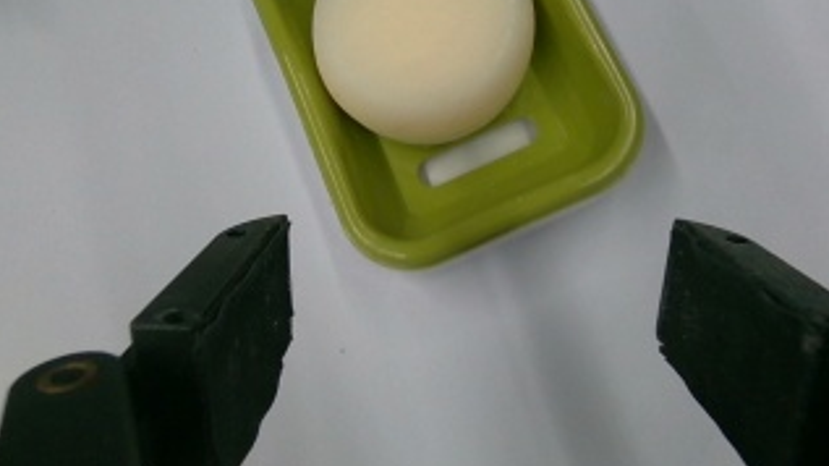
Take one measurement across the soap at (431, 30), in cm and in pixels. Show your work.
Physical size ≈ 6.5 cm
Opposite edges: (312, 30), (534, 30)
Size in pixels = 534 - 312 = 222 px
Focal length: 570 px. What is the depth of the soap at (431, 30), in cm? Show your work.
Depth = focal length · physical size / size in pixels = 570 · 6.5 / 222 = 16.7 cm
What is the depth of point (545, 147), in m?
0.19
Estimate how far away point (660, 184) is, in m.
0.19
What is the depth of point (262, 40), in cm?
22.0
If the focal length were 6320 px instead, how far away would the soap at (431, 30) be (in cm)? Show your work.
Depth = focal length · physical size / size in pixels = 6320 · 6.5 / 222 = 185.0 cm
